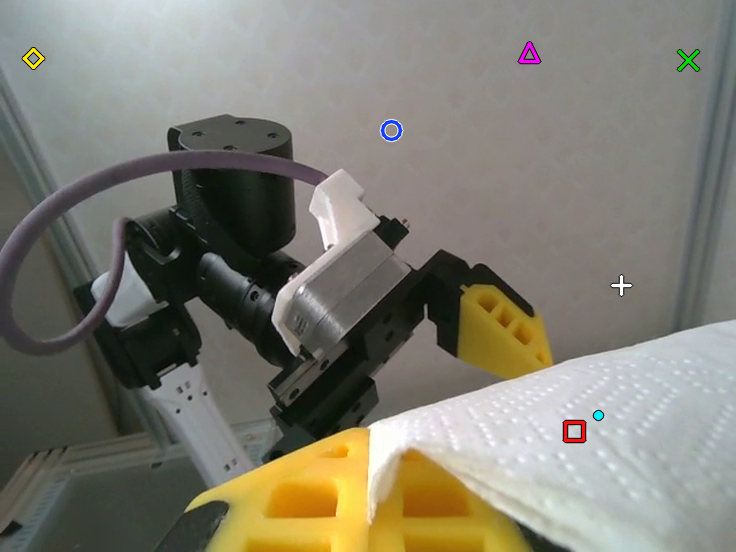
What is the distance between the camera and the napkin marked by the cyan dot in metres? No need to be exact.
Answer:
Close to 0.07 m.
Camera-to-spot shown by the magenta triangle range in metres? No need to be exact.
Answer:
The spot shown by the magenta triangle sits about 0.63 m away.
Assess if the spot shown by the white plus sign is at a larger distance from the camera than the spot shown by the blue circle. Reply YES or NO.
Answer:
YES
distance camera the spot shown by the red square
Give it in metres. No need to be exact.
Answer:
It's about 0.06 m away.
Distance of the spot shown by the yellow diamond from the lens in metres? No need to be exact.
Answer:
0.59 m or so.
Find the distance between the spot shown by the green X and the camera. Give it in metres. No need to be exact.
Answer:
It's roughly 0.66 m from the lens.
